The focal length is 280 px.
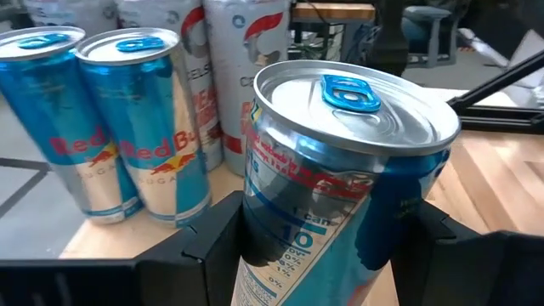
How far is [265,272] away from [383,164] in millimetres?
51

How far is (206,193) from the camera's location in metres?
0.21

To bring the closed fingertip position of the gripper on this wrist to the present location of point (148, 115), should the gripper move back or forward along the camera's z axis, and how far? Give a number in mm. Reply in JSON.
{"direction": "forward", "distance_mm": 39}

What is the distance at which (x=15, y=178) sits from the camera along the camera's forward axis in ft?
5.25

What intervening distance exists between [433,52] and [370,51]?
59.87 inches

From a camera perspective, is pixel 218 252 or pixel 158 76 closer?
pixel 218 252

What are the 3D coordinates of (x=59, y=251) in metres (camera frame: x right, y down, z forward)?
(-0.980, 0.440, 1.248)

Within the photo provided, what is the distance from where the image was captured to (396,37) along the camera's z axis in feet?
1.58

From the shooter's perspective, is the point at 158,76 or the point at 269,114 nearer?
the point at 269,114

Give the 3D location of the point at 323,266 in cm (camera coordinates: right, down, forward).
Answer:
(1.4, 3.1, 7.7)

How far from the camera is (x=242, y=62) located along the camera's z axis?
185 millimetres

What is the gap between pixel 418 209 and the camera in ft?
0.24

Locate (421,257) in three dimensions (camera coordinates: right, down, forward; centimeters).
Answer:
(3.3, 2.3, 6.1)

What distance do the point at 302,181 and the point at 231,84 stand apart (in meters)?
0.15

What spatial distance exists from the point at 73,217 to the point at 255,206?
1.69 meters

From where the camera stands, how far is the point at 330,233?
0.232 feet

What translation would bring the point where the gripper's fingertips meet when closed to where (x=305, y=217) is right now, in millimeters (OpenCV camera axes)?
(-2, -3, -39)

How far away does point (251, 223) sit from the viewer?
8.3cm

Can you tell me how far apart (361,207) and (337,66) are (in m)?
0.05

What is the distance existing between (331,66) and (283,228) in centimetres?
5.8

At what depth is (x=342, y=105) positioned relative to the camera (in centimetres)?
7.3

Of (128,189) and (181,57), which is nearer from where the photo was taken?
(181,57)

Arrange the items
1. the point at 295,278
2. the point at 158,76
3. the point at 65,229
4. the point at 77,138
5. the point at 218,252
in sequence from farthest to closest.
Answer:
the point at 65,229
the point at 77,138
the point at 158,76
the point at 295,278
the point at 218,252

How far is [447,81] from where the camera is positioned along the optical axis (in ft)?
8.24

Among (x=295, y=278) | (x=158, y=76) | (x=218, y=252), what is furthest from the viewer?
(x=158, y=76)

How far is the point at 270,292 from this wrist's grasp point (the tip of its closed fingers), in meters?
0.04

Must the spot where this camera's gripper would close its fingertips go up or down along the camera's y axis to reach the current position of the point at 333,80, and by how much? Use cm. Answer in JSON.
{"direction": "up", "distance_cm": 4.2}
